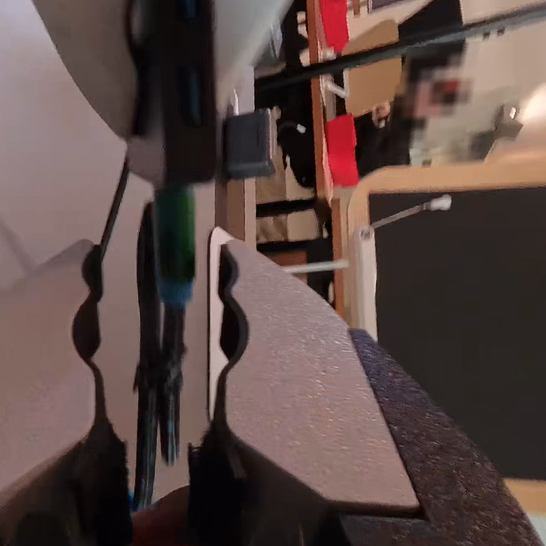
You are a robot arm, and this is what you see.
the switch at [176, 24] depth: 4 inches
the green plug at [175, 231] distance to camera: 5 inches
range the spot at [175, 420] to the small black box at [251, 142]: 19 inches
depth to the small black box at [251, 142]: 23 inches
